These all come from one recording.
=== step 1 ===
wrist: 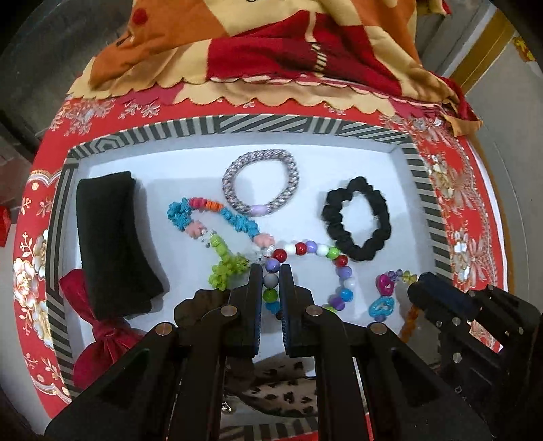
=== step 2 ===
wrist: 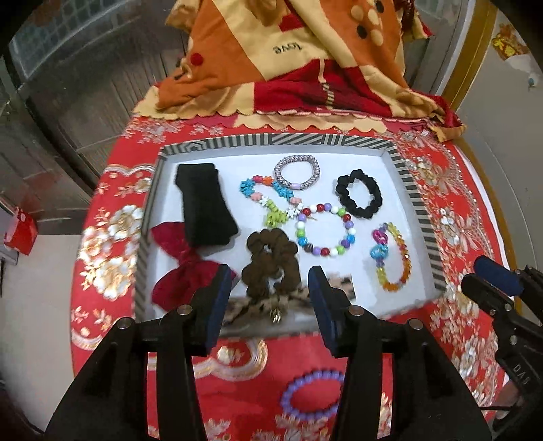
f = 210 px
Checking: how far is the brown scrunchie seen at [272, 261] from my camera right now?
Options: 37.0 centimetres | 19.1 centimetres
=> 19.1 centimetres
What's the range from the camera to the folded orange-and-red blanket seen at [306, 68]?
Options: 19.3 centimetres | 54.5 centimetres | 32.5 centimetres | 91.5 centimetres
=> 32.5 centimetres
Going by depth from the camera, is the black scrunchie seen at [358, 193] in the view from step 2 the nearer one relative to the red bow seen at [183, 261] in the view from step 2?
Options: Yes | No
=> No
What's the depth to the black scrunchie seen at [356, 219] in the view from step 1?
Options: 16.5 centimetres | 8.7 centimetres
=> 16.5 centimetres
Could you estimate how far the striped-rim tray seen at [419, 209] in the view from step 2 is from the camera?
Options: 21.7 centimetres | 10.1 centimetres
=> 21.7 centimetres
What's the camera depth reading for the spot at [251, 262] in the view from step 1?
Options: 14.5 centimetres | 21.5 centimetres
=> 14.5 centimetres
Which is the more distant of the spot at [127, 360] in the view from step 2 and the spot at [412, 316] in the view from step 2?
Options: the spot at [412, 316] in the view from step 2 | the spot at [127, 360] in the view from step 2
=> the spot at [412, 316] in the view from step 2
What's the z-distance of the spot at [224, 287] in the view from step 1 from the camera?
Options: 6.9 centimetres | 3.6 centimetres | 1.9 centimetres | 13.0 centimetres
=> 13.0 centimetres
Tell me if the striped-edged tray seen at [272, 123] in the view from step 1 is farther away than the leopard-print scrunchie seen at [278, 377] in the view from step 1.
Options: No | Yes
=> Yes
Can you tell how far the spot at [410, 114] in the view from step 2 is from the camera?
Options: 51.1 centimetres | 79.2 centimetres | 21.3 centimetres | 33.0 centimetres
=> 33.0 centimetres
